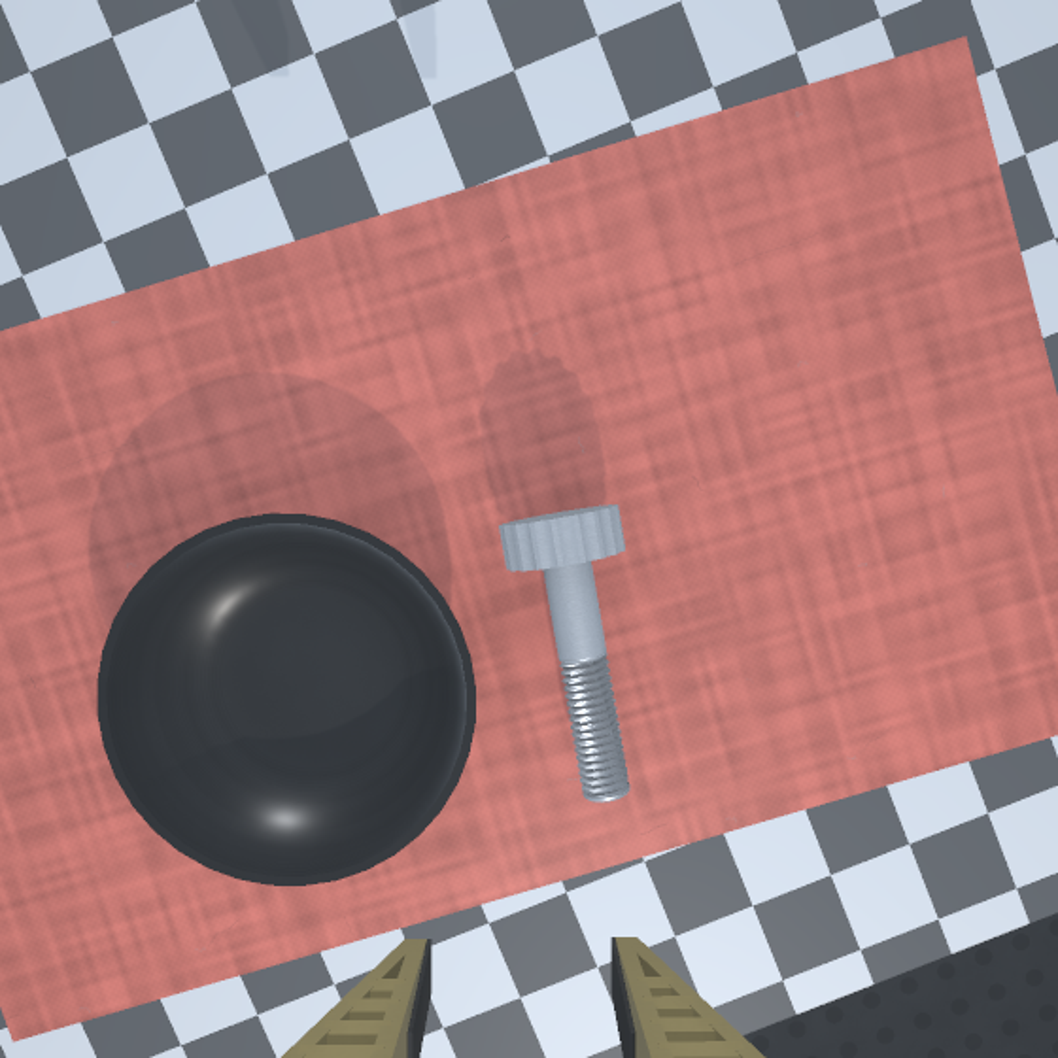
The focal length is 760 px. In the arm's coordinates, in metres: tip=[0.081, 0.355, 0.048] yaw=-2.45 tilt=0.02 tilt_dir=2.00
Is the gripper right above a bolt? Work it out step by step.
Bolt: at (579, 630)
Where the gripper would land: (523, 718)
Error right in the picture: about 0.018 m
Error up in the picture: about 0.036 m
Picture right, in the arm's axes = (cos(yaw), sin(yaw)) = (cos(-2.45), sin(-2.45)) = (-0.770, -0.638)
Picture up, in the arm's axes = (-sin(yaw), cos(yaw)) = (0.638, -0.770)
Move = error right * picture right + error up * picture up = 0.018 * (-0.770, -0.638) + 0.036 * (0.638, -0.770) = (0.009, -0.039) m
Goal = tip + move = (0.081, 0.355) + (0.009, -0.039) = (0.090, 0.316) m
Length of the move = sqrt(0.009^2 + (-0.039)^2) = 0.040 m
Lined up (within 0.02 m)? 0.040 >= 0.02, so no
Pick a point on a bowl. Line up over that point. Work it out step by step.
Bowl: at (286, 699)
Where the gripper would land: (523, 718)
Error right in the picture: about -0.081 m
Error up in the picture: about 0.007 m
Picture right, in the arm's axes = (cos(yaw), sin(yaw)) = (cos(-2.45), sin(-2.45)) = (-0.770, -0.638)
Picture up, in the arm's axes = (-sin(yaw), cos(yaw)) = (0.638, -0.770)
Move = error right * picture right + error up * picture up = -0.081 * (-0.770, -0.638) + 0.007 * (0.638, -0.770) = (0.067, 0.046) m
Goal = tip + move = (0.081, 0.355) + (0.067, 0.046) = (0.148, 0.401) m
Length of the move = sqrt(0.067^2 + 0.046^2) = 0.081 m
Lined up already (within 0.02 m)? 0.081 >= 0.02, so no
